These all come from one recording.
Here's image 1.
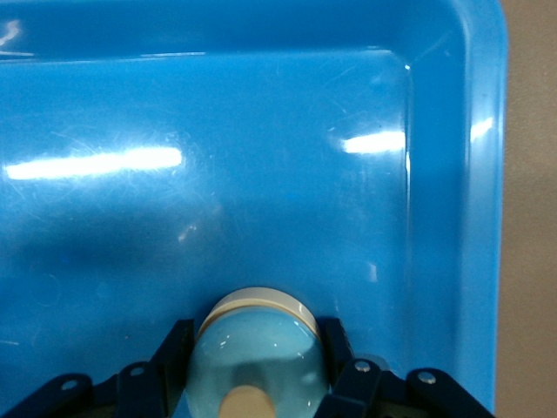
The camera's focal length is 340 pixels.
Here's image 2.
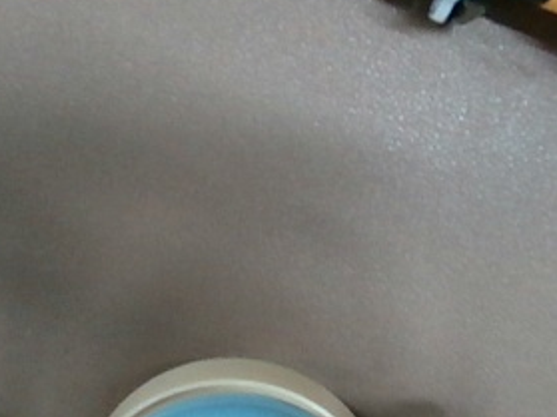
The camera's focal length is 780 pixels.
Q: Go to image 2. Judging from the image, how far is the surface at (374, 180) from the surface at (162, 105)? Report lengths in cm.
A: Approx. 4.5cm
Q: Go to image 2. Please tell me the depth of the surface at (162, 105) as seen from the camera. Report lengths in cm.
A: Approx. 15.2cm
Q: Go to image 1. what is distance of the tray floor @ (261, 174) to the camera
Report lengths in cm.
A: Approx. 15.1cm
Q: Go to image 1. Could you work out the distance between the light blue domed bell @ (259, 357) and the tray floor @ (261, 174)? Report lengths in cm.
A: Approx. 7.5cm
